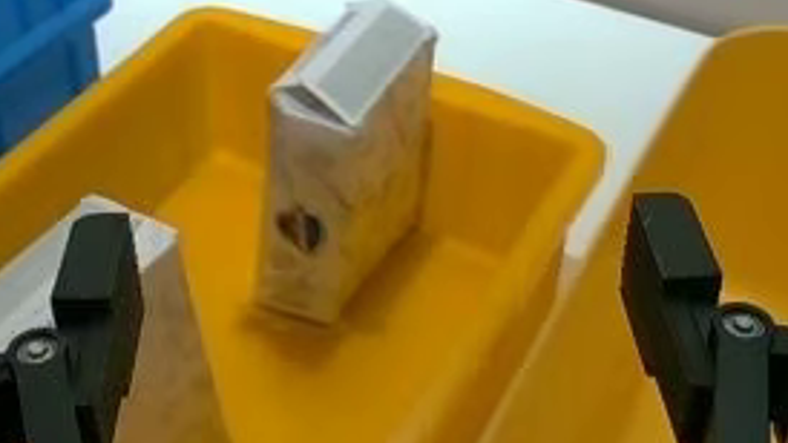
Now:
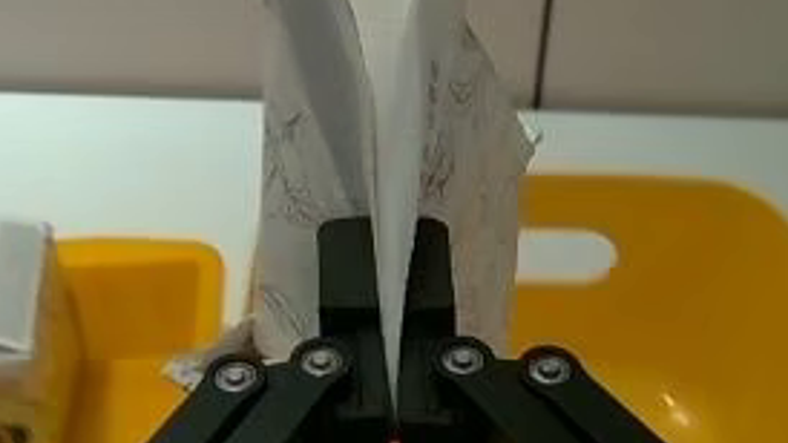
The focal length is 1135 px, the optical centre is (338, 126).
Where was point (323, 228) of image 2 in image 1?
moved
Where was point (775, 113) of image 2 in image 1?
out of view
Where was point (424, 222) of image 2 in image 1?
moved
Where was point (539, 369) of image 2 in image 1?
on the gripper
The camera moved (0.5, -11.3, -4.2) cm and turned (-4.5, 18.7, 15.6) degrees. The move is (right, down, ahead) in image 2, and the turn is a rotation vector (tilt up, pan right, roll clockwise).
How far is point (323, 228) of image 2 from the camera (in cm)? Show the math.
In image 1: it moved, so can't triangulate
Depth ≈ 17.0 cm
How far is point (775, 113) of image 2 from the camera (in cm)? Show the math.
In image 1: out of view, so can't triangulate
Depth ≈ 63.7 cm
